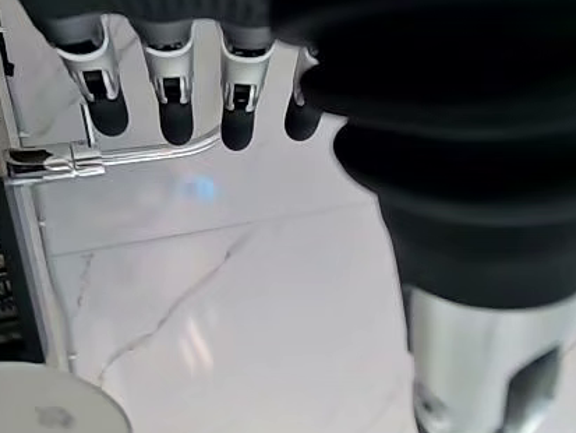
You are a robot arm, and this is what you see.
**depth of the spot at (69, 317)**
It's roughly 58.7 centimetres from the lens.

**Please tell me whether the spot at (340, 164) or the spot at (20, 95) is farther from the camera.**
My answer is the spot at (20, 95).

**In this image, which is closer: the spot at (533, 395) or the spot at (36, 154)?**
The spot at (533, 395) is closer.

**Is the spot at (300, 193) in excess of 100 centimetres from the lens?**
no

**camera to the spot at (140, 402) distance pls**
Around 64.7 centimetres.

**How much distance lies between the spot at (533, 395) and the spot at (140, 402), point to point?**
Around 67.0 centimetres.

